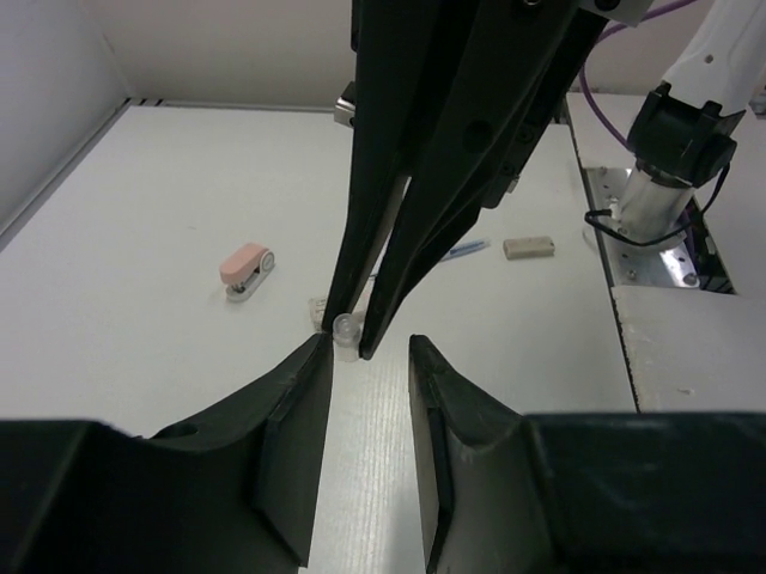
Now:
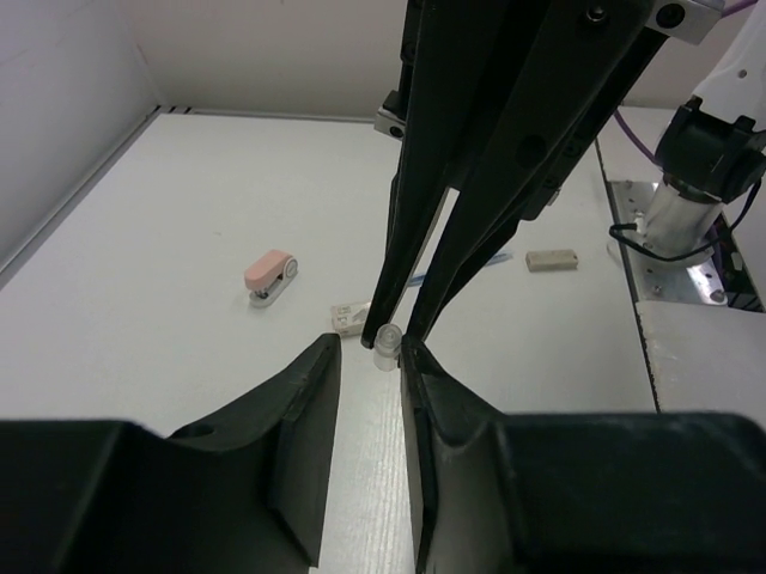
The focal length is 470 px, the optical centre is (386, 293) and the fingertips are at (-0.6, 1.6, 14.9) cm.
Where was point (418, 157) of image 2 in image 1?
[367, 146]
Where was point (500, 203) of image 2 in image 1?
[451, 190]
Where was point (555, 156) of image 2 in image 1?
[507, 141]
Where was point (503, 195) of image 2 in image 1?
[453, 182]
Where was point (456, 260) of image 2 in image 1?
[410, 248]
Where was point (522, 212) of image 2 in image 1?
[482, 199]
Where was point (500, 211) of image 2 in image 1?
[451, 198]
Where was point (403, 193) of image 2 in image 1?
[355, 181]
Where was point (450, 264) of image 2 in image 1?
[404, 253]
